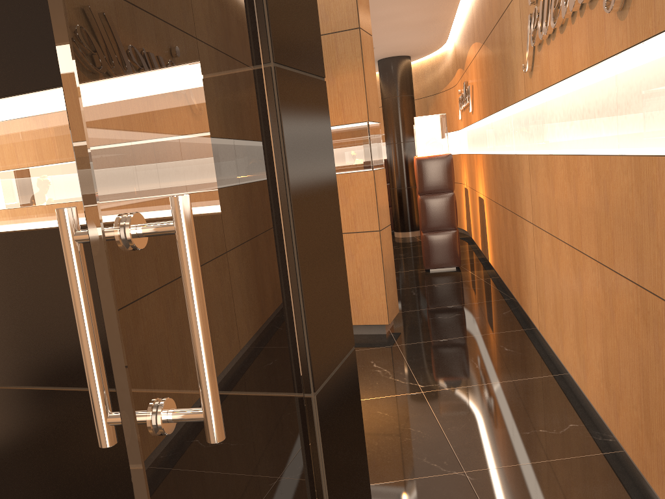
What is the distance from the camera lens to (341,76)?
4.78m

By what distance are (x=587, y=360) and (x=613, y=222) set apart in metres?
0.97

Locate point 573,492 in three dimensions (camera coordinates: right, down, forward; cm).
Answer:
(107, 107, 255)

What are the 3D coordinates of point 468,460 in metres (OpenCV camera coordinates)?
(0.68, 1.06, 2.90)

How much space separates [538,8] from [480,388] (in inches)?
92.8

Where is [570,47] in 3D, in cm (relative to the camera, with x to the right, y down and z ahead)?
(121, -103, 293)

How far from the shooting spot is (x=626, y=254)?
7.89 ft

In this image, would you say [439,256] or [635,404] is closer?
[635,404]

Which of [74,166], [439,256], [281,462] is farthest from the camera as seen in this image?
[439,256]

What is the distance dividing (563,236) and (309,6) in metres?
2.33

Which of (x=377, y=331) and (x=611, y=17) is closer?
(x=611, y=17)

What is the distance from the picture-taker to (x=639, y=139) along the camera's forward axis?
2166 millimetres

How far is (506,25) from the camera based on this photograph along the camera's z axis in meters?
4.63

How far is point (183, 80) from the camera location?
0.92m

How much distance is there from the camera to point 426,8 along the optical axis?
717 cm

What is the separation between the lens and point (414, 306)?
5943 millimetres

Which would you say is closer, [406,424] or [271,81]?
[271,81]

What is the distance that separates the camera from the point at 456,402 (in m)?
3.58

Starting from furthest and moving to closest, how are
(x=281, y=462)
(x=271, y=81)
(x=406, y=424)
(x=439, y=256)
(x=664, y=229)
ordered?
(x=439, y=256) → (x=406, y=424) → (x=664, y=229) → (x=271, y=81) → (x=281, y=462)

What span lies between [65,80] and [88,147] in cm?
7

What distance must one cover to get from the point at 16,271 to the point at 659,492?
2.50 m

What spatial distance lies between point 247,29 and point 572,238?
8.15 feet

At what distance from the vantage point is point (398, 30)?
831 centimetres
